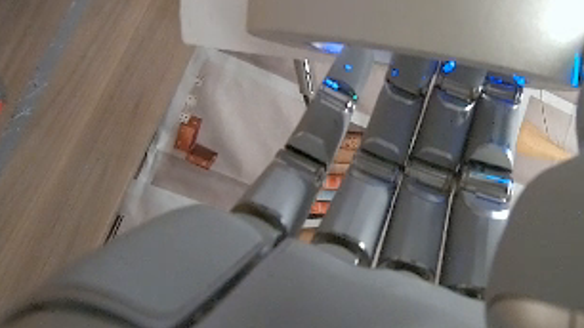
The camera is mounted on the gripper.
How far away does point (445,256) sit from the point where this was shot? 11.1 centimeters.
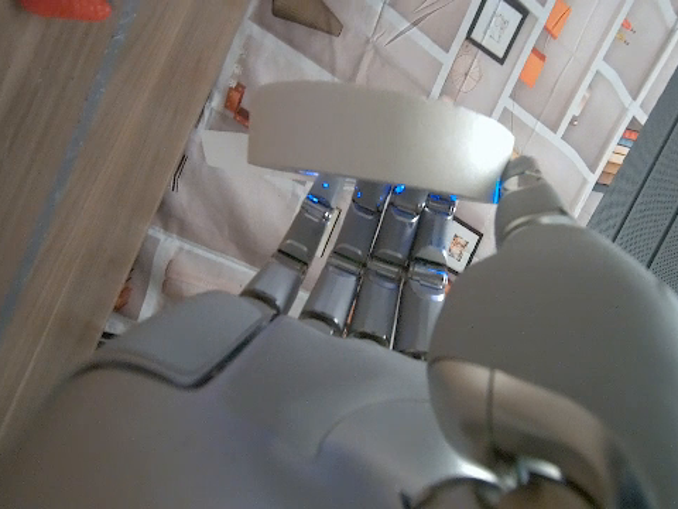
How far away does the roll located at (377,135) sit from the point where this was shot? 9.2 centimeters.
